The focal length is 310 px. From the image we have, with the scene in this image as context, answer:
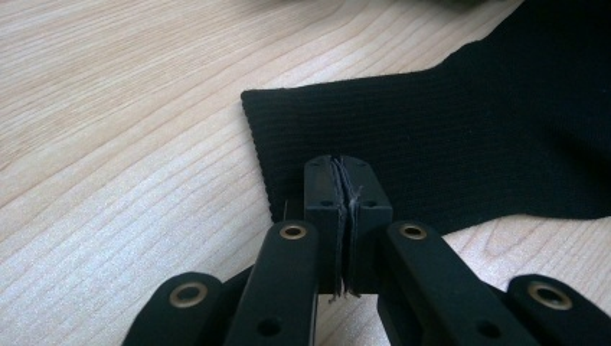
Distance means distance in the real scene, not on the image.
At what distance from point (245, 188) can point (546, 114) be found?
135mm

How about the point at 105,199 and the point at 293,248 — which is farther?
the point at 105,199

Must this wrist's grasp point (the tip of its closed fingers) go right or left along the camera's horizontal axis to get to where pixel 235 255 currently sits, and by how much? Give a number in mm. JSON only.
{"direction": "left", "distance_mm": 33}

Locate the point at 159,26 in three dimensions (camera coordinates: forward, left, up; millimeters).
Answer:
(148, 70, 70)

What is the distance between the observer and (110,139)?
12.0 centimetres

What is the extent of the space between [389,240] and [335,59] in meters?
0.11

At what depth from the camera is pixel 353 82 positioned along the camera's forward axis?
0.14 m

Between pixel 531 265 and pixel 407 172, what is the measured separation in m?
0.06

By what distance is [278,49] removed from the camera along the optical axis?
0.483 ft

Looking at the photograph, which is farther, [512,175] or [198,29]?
[198,29]

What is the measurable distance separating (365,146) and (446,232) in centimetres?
4.1

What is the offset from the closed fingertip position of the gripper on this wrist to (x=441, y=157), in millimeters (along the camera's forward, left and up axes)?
(10, -44, 14)

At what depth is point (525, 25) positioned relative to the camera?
16.7 centimetres

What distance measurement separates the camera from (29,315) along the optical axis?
9.2 centimetres

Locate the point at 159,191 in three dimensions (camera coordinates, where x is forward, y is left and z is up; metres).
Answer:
(0.112, 0.053, -0.006)

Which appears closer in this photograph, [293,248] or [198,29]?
[293,248]

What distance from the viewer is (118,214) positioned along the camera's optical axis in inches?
4.23

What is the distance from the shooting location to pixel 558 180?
0.12 meters

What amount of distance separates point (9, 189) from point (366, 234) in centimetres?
12.3

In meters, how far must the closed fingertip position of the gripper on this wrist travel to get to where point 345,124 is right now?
0.03

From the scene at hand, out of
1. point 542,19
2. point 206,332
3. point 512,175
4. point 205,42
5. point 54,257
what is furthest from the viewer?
point 542,19

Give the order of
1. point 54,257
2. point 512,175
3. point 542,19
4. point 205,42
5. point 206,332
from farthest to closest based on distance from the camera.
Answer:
point 542,19, point 205,42, point 512,175, point 54,257, point 206,332

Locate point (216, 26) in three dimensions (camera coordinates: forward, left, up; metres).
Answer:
(0.151, 0.043, 0.071)

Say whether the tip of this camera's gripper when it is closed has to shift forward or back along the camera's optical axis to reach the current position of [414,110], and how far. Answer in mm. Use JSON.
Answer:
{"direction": "forward", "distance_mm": 19}

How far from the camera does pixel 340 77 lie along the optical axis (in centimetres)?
14.3

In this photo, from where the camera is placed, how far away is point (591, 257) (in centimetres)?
11.3

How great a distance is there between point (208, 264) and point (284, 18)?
4.87 inches
